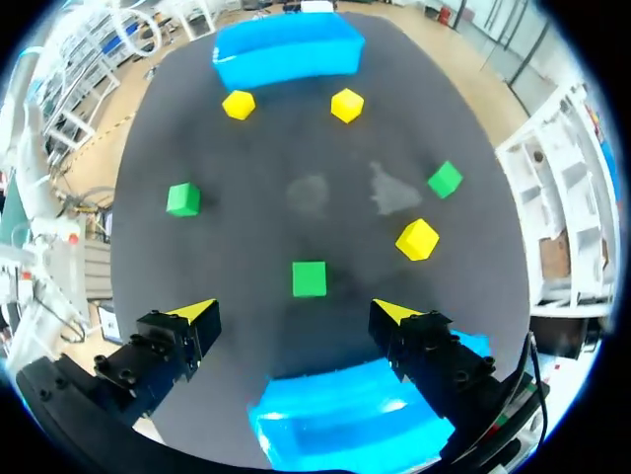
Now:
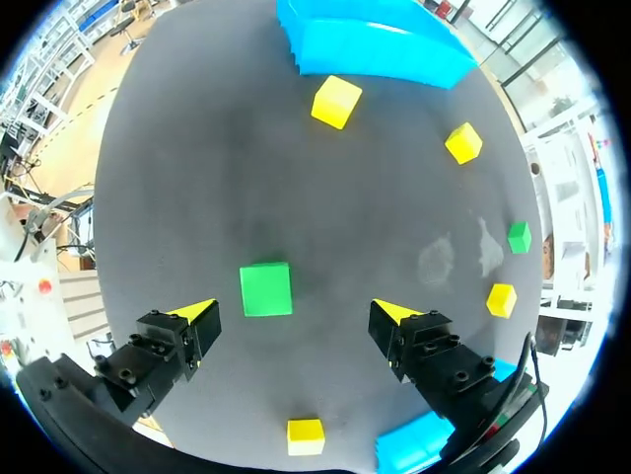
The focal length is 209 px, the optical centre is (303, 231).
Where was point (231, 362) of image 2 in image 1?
[168, 259]
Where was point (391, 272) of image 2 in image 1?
[263, 196]
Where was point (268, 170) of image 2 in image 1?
[204, 149]
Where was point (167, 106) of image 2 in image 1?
[164, 122]
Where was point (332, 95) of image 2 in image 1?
[235, 101]
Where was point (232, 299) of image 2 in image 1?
[175, 216]
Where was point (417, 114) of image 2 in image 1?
[308, 97]
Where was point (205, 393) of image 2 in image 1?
[152, 288]
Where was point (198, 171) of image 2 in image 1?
[174, 154]
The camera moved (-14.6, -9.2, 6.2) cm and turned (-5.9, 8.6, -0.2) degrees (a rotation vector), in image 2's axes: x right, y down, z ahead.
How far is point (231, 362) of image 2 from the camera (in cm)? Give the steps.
Same point in image 1: (168, 259)
Lens distortion: too large to triangulate
Depth by eye ~ 13.6 cm
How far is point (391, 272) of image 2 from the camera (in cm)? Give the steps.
Same point in image 1: (263, 196)
Lens distortion: too large to triangulate
Depth by eye ~ 15.0 cm
